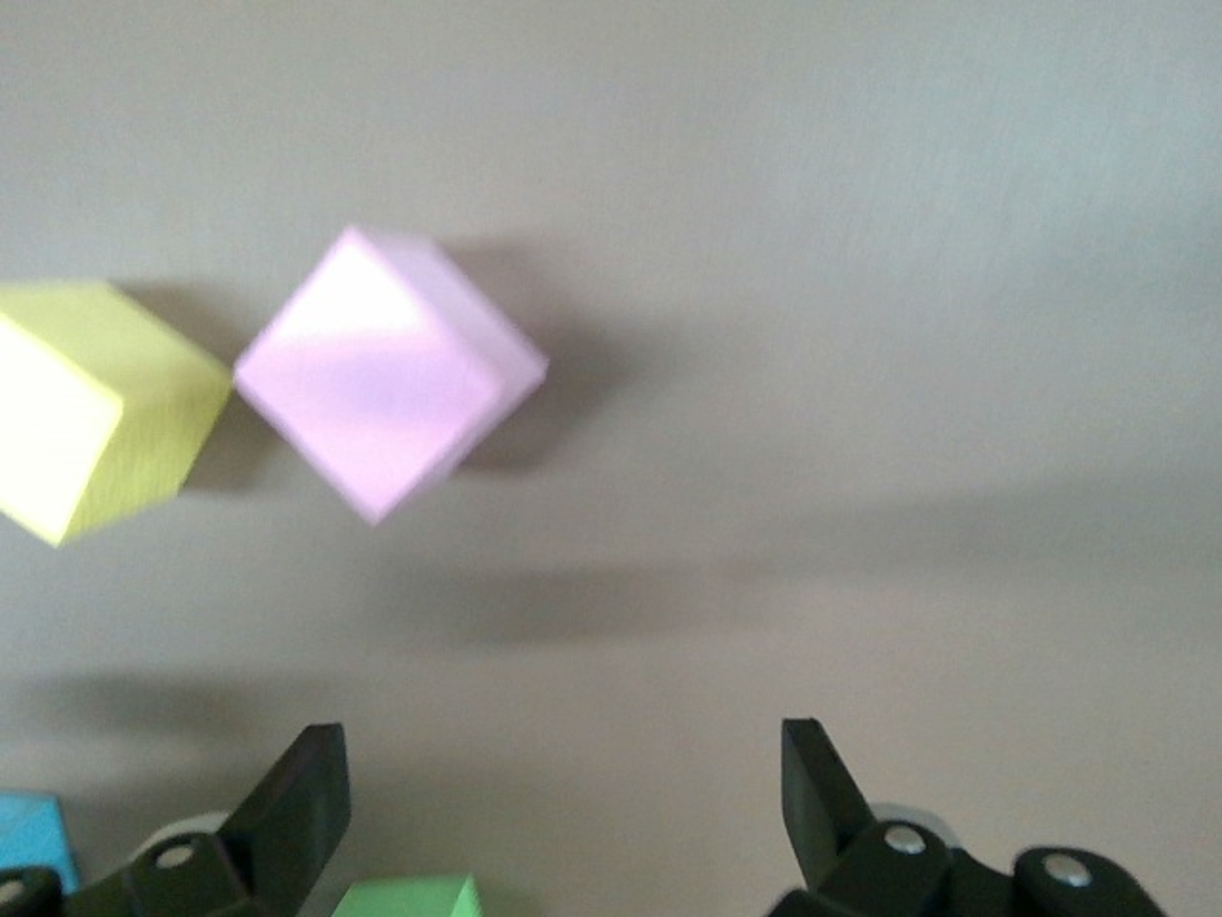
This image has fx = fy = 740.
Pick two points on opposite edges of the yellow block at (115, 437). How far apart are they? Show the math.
Physical size ≈ 8.7 cm
Endpoints: (115, 291), (115, 518)
Size in the image = 518 - 291 = 227 px
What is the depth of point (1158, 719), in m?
0.272
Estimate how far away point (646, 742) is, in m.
0.304
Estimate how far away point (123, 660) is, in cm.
32.7
